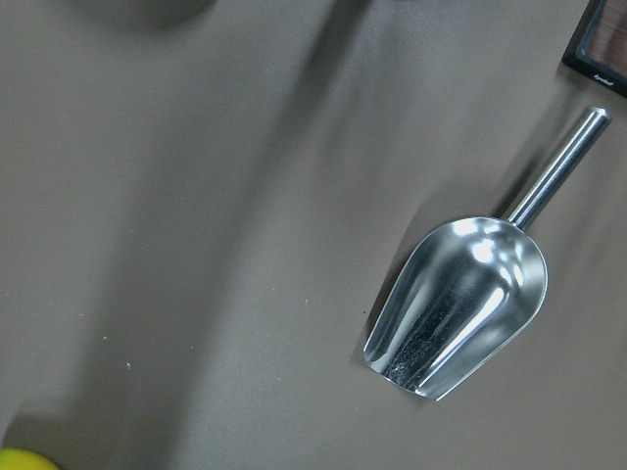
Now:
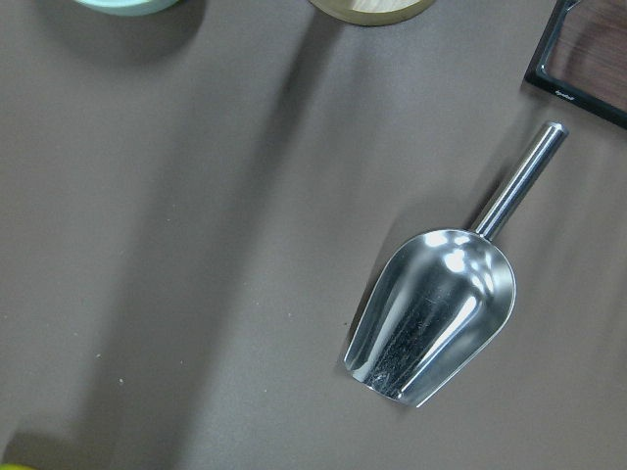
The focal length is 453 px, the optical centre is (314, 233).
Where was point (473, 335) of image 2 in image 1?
[499, 328]
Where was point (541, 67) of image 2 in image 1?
[581, 48]
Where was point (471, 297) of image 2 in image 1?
[498, 288]
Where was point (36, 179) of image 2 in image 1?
[42, 149]
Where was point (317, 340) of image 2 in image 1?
[334, 328]
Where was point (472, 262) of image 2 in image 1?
[501, 253]
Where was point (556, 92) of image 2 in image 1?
[595, 76]
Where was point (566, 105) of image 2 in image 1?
[604, 90]
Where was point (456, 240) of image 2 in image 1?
[485, 229]
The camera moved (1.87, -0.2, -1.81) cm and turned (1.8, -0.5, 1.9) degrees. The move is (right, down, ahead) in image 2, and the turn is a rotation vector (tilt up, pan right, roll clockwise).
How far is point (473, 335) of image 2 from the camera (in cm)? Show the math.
Same point in image 1: (499, 328)
Lens distortion: small
With the camera's turn undone = (499, 328) rotated by (-1.8, 0.5, -1.9) degrees = (508, 337)
Disparity in x = 508 − 473 = 35 px
Pixels from centre = 508 − 314 = 194 px
Depth = (focal length × move right − pixels from centre × move ahead) / disparity = (453 × 1.87 − 194 × (-1.81)) / 35 = (847.11 − (-351.14)) / 35 = 1198.25 / 35 = 34.2 cm
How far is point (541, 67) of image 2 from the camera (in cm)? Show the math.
Same point in image 1: (581, 48)
Lens distortion: small
With the camera's turn undone = (581, 48) rotated by (-1.8, 0.5, -1.9) degrees = (577, 55)
Disparity in x = 577 − 541 = 36 px
Pixels from centre = 577 − 314 = 263 px
Depth = (focal length × move right − pixels from centre × move ahead) / disparity = (453 × 1.87 − 263 × (-1.81)) / 36 = (847.11 − (-476.03)) / 36 = 1323.14 / 36 = 36.8 cm
